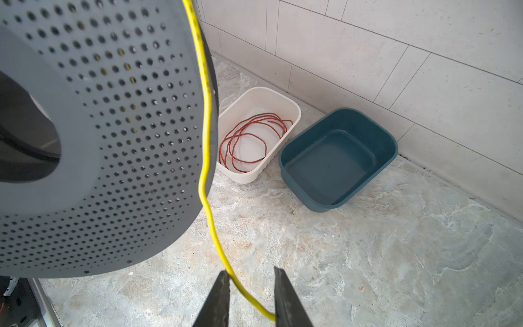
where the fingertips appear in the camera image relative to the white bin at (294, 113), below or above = below
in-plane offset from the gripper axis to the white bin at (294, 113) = right by 11.4 cm; up by 1.0 cm
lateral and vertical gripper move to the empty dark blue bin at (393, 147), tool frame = right by 30.6 cm; down by 3.8 cm
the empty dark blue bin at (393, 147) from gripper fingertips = 43.9 cm
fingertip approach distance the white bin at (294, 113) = 42.1 cm
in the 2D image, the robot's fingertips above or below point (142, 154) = below
